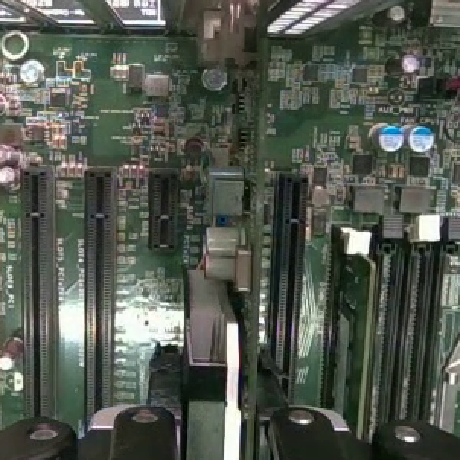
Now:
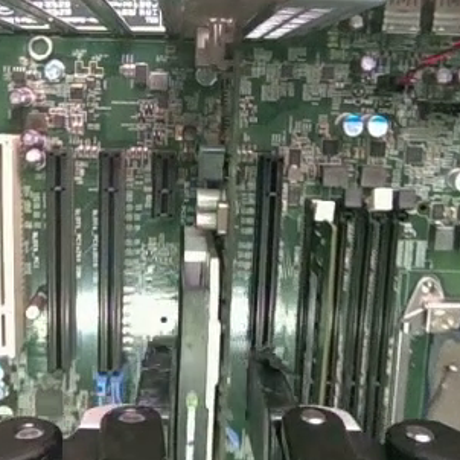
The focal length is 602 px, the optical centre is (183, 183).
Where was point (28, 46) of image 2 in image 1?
[0, 43]
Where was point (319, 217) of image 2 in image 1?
[351, 249]
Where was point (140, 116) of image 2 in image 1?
[135, 127]
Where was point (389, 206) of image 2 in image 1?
[436, 236]
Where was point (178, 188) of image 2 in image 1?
[180, 212]
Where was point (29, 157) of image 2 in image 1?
[1, 177]
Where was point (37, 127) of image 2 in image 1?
[10, 140]
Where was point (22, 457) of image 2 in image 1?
on the gripper
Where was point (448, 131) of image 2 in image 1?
out of view
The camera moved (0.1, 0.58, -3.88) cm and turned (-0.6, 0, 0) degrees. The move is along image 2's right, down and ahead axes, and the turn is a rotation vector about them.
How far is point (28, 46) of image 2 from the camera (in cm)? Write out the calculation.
Match in image 1: (0, 43)
Lens distortion: small
With the camera's turn undone = (0, 43) rotated by (0.6, 0, 0) degrees = (0, 36)
Shift in x = 0 - 28 = -28 px
Pixels from centre = 0 - 183 = -183 px
Depth = (focal length * move right - pixels from centre * move ahead) / shift = (602 * 0.1 - (-183) * (-3.88)) / (-28) = (60.2 - 710.04) / (-28) = -649.84 / (-28) = 23.2 cm
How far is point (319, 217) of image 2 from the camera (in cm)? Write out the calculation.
Match in image 1: (351, 249)
Lens distortion: small
With the camera's turn undone = (351, 249) rotated by (0.6, 0, 0) degrees = (351, 243)
Shift in x = 351 - 319 = 32 px
Pixels from centre = 351 - 183 = 168 px
Depth = (focal length * move right - pixels from centre * move ahead) / shift = (602 * 0.1 - 168 * (-3.88)) / 32 = (60.2 - (-651.84)) / 32 = 712.04 / 32 = 22.3 cm
